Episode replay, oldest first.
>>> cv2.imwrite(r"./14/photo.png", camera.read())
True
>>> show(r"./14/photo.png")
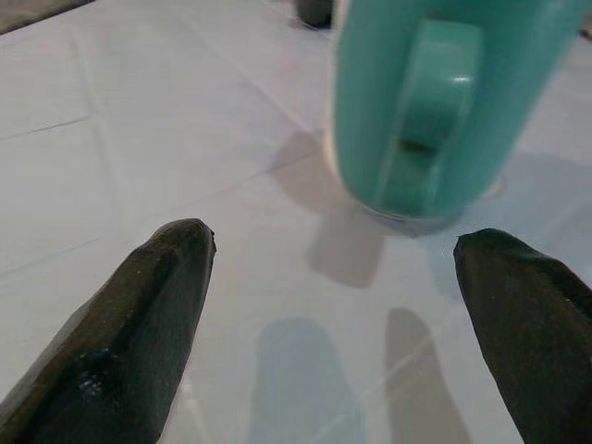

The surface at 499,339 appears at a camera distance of 79 mm.
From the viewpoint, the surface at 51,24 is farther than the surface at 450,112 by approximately 240 mm.
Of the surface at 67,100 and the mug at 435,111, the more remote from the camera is the surface at 67,100.
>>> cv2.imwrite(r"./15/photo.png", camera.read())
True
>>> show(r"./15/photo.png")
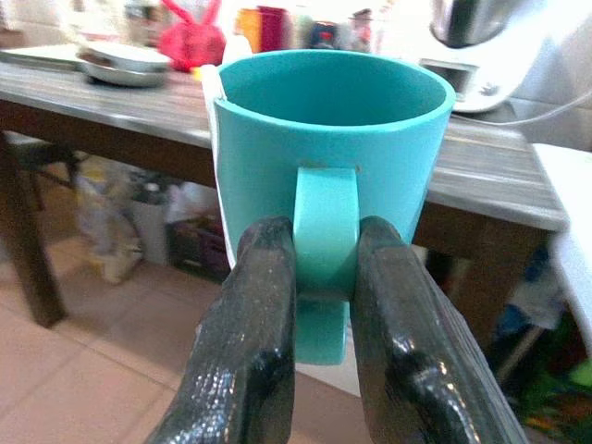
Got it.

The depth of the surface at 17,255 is 939 mm.
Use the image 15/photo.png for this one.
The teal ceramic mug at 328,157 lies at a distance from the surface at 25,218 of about 1057 mm.
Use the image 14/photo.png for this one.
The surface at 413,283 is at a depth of 141 mm.
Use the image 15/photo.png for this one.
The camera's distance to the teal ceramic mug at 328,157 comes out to 94 mm.
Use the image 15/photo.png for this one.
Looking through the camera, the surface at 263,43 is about 1046 mm away.
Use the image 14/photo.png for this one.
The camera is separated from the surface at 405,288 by 140 mm.
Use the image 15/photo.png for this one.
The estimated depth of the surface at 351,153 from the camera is 94 mm.
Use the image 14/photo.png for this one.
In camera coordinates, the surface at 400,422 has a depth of 106 mm.
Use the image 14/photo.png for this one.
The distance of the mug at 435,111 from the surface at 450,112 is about 4 mm.
